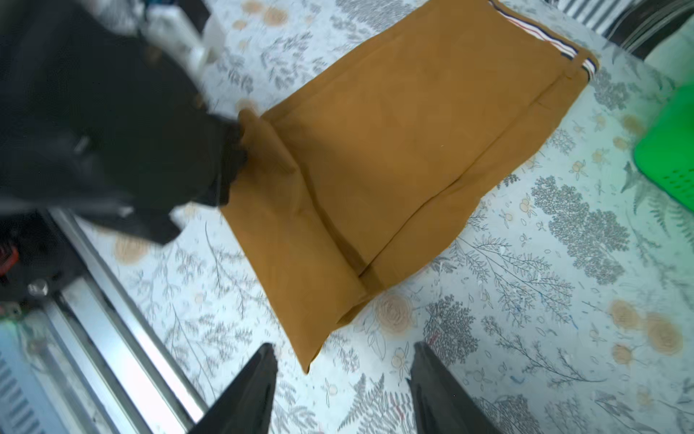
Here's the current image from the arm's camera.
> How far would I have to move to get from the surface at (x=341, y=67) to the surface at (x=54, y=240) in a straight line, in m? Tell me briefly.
Somewhere around 0.384 m.
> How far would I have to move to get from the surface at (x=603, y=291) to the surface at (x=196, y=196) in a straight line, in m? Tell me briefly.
Somewhere around 0.400 m.
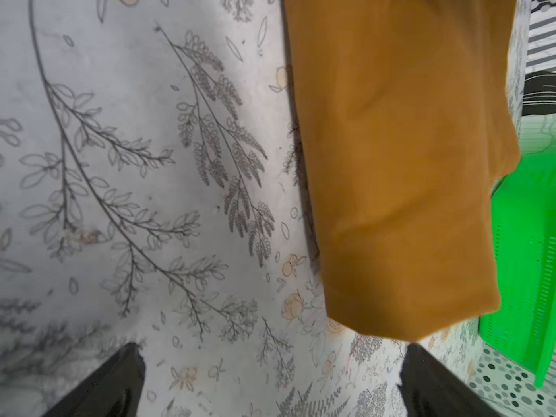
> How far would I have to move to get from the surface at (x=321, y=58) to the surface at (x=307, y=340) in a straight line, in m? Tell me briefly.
Somewhere around 0.164 m.
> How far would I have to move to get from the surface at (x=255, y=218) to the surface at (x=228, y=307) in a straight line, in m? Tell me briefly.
Somewhere around 0.046 m.
